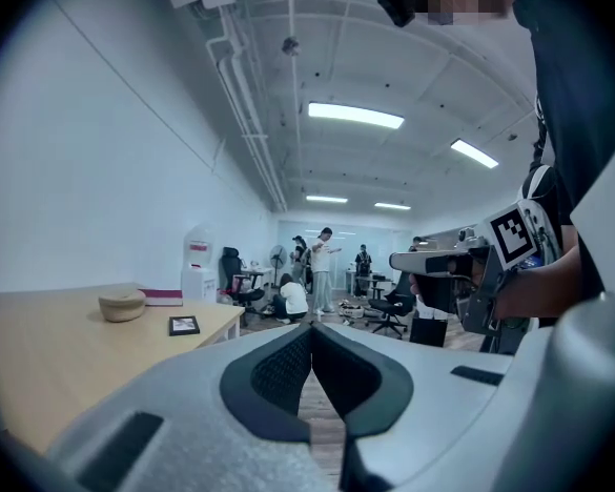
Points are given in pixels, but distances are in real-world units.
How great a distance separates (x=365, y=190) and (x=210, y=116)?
5.204m

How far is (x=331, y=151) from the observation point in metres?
3.806

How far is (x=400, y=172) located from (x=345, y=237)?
2.766m

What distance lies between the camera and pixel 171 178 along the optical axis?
1221mm

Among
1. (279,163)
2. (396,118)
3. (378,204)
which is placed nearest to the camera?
(396,118)

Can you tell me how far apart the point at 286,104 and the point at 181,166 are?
7.614ft

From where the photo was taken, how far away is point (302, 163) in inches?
174.20

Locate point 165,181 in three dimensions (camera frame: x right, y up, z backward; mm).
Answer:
(-1341, 614, -1146)

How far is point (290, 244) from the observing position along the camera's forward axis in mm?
5485

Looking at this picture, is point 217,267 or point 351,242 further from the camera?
point 351,242

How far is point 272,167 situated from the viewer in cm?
289.4

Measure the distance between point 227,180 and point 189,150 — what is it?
0.989 meters

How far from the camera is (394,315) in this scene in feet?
7.047

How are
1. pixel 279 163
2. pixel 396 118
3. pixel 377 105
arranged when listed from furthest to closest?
pixel 279 163, pixel 377 105, pixel 396 118

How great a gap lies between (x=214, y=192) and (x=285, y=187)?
3140 mm

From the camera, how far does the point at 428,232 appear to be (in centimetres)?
502.3

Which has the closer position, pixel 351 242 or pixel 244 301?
pixel 244 301

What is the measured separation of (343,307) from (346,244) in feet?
8.887

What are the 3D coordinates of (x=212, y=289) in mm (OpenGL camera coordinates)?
(-1128, -523, -1700)

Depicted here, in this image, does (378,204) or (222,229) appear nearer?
(222,229)

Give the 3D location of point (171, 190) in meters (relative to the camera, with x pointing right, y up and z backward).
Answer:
(-1.351, 0.552, -1.254)

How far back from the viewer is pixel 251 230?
12.553 ft

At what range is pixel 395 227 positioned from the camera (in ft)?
17.892
